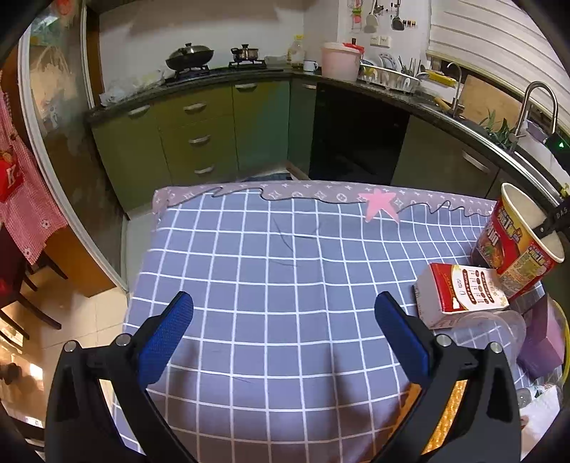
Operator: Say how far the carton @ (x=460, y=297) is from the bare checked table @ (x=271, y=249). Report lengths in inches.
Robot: 7.4 inches
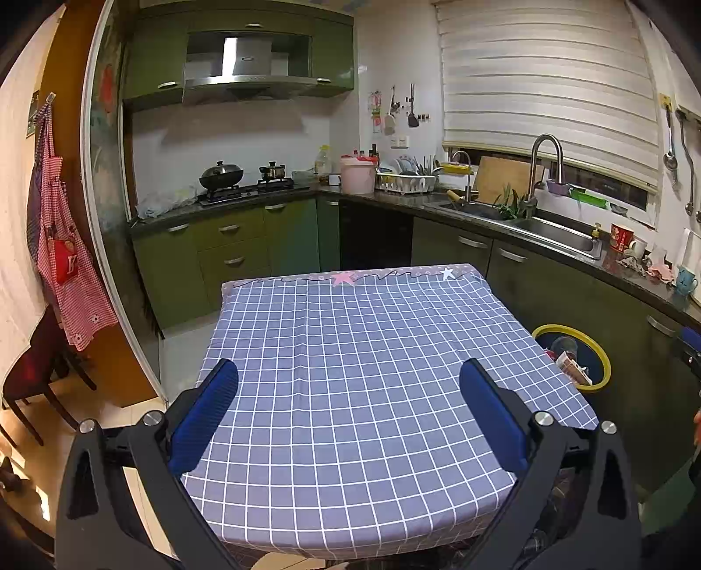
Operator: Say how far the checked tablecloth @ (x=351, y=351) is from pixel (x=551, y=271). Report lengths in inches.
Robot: 28.9 inches
